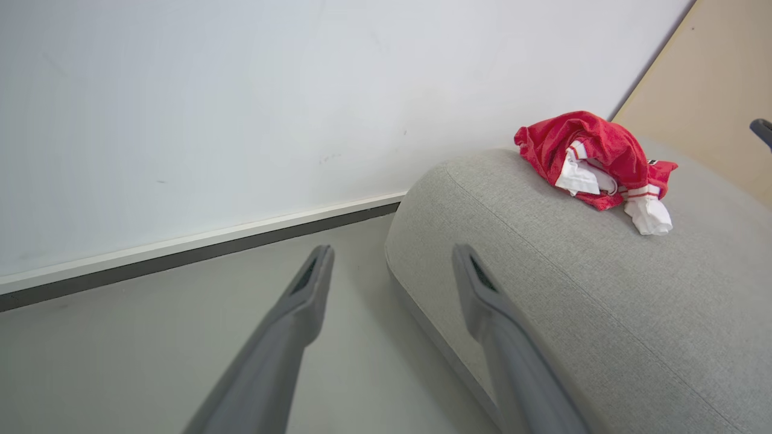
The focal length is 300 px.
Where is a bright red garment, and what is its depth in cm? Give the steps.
Location: (612, 151)
Endpoints: (531, 126), (663, 196)
Apparent size = √((663 − 531)² + (196 − 126)²) = 149 px
Real size ≈ 19.8 cm
Distance from the camera = focal length × real size ÷ apparent size = 300 × 19.8 ÷ 149 = 39.9 cm
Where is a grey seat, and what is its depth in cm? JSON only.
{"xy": [647, 306], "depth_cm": 30.2}
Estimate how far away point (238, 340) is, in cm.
47.6
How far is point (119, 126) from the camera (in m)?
0.363
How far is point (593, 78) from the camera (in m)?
1.007
